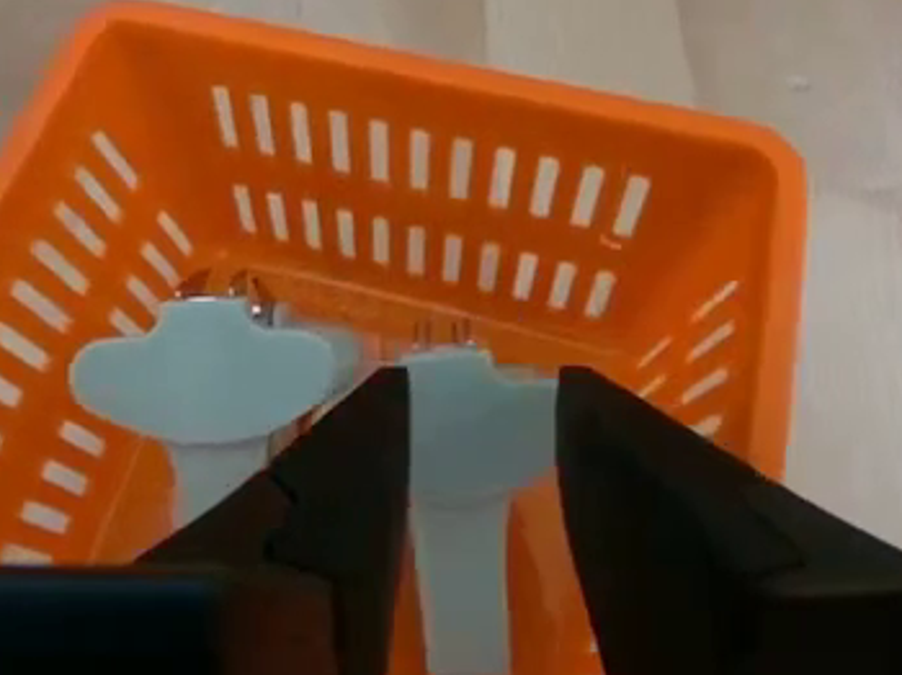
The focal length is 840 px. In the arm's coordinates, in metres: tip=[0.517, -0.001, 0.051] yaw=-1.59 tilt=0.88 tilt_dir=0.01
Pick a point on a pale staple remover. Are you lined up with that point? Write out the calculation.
Pale staple remover: pixel (460, 462)
Going straight down, the gripper lands at: (478, 403)
Offset right in the image ≈ -0.003 m
Offset up in the image ≈ -0.006 m
Image right, in the arm's axes = (cos(yaw), sin(yaw)) = (cos(-1.59), sin(-1.59)) = (-0.019, -1.000)
Image up, in the arm's axes = (-sin(yaw), cos(yaw)) = (1.000, -0.019)
Move = offset right * image right + offset up * image up = -0.003 * (-0.019, -1.000) + (-0.006) * (1.000, -0.019) = (-0.006, 0.003) m
Target = tip + move = (0.517, -0.001) + (-0.006, 0.003) = (0.511, 0.002) m
Length of the move = sqrt((-0.006)^2 + 0.003^2) = 0.007 m
Lined up (within 0.02 m)? 0.007 < 0.02, so yes
